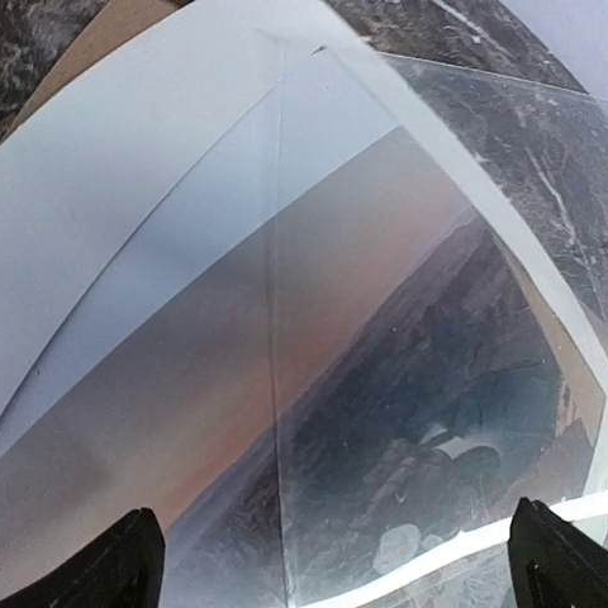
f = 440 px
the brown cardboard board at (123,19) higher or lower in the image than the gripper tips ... Higher.
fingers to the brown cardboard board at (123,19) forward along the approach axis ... 9 cm.
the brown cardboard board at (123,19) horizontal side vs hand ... Left.
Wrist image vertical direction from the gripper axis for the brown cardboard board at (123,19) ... Up.
